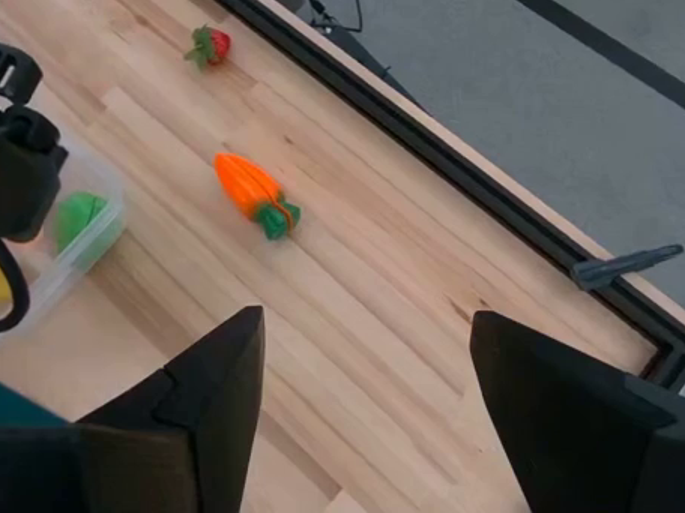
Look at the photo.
If you want to line up with the dark frame rail at pixel (440, 153), is it a left or a right move?
Right
Robot self-check: advance 7 inches in gripper direction; still short of the container at pixel (87, 251)? (Y/N)
Y
Hey, is the hand aimed at the carrot at pixel (253, 191) to within about 2 inches? (Y/N)
N
Advance the TCP 30 inches along its approach direction: would it remain short of the dark frame rail at pixel (440, 153)? (Y/N)
N
The gripper needs to line up with the container at pixel (87, 251); what side-to-side move does that take?
Left: 7.3 inches
